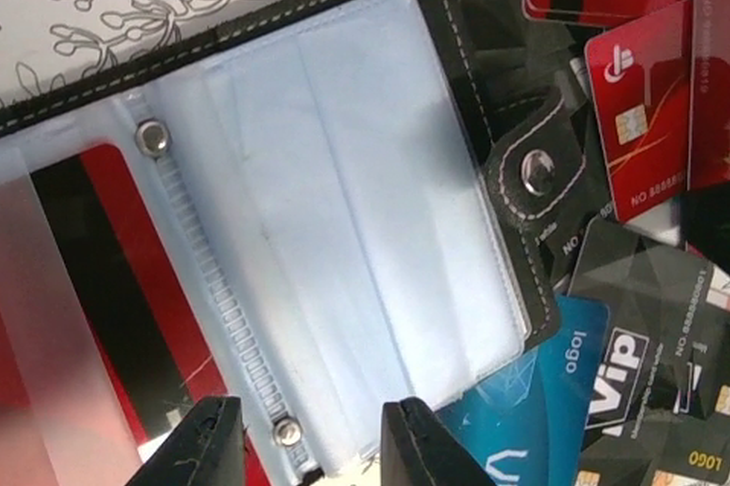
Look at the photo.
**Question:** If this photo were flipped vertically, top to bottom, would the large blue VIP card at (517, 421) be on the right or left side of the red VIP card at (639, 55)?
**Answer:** left

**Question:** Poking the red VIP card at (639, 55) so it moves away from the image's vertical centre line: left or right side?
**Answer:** left

